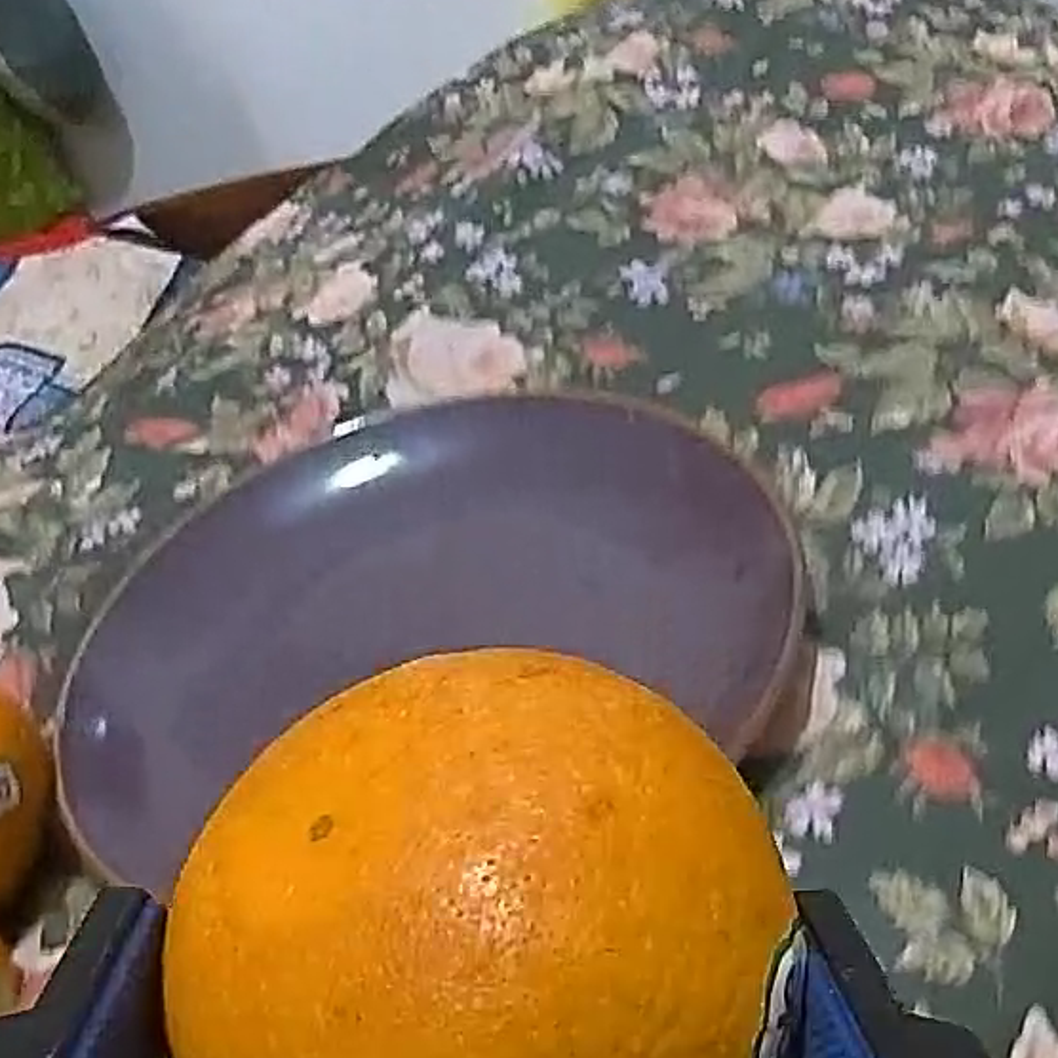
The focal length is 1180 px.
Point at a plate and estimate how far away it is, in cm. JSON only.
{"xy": [592, 529], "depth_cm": 32.1}
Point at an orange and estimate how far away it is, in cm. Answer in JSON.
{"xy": [476, 925], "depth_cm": 8.9}
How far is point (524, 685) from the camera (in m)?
0.106
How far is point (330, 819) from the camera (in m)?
0.100
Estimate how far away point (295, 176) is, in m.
1.009
